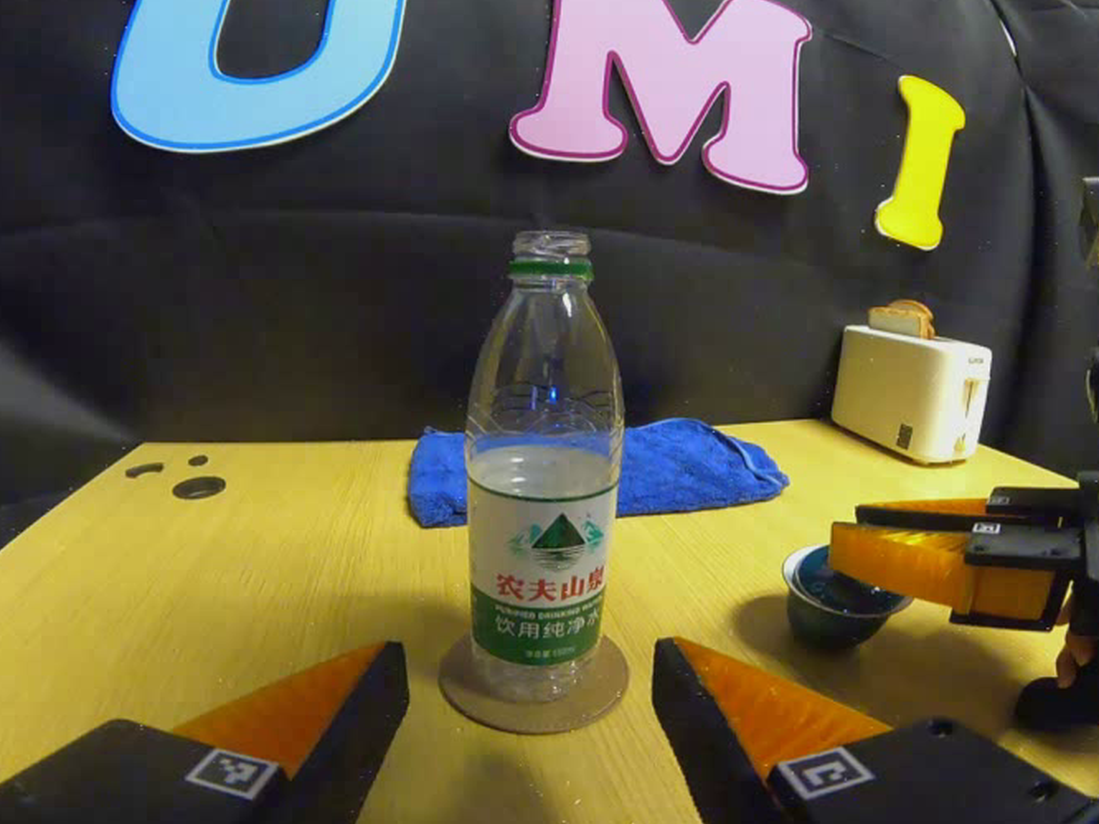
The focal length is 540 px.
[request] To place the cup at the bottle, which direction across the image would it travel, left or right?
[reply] left
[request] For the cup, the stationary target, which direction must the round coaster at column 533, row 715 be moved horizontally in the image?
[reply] right
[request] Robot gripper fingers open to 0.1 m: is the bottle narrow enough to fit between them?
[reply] yes
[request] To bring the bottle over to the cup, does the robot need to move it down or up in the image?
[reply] down
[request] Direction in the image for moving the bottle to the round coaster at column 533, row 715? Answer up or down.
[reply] down
